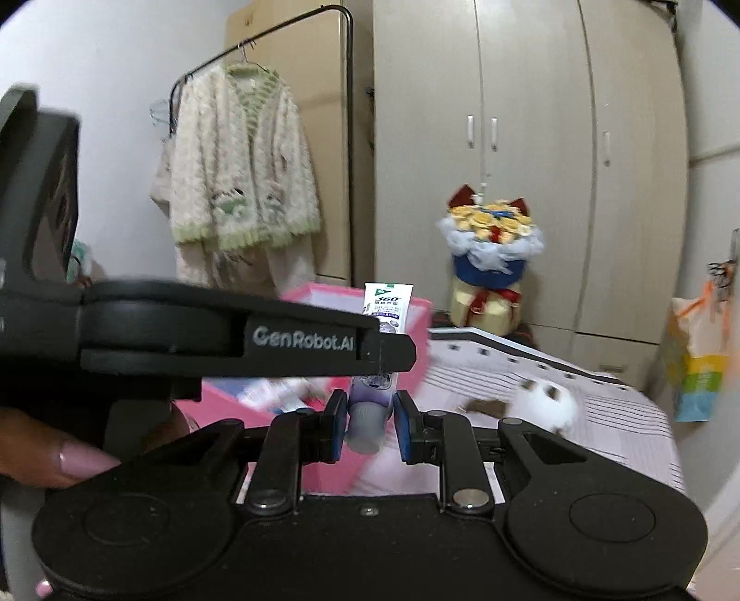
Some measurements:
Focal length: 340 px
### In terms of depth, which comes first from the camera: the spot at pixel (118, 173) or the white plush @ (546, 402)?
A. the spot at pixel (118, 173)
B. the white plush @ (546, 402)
B

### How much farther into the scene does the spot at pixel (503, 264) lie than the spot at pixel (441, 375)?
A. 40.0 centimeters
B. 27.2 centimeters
B

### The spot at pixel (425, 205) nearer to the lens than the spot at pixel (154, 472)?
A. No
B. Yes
A

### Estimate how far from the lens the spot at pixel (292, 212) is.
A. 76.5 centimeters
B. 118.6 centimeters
B

